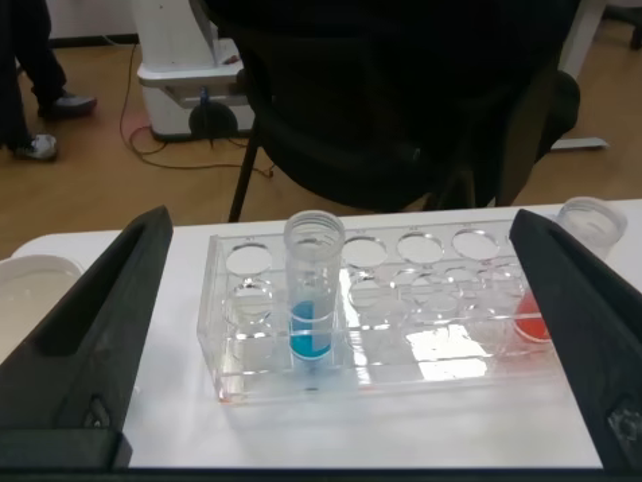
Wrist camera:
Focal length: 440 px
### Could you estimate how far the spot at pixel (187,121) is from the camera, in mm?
About 1853 mm.

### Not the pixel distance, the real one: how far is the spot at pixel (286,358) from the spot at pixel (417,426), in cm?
Approximately 9.1 cm.

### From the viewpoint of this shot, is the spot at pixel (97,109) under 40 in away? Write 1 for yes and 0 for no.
0

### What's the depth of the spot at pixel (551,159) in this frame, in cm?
Maybe 174.8 cm.

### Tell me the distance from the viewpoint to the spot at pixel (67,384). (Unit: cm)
Looks like 7.5 cm.

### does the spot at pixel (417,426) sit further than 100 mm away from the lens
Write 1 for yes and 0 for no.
1

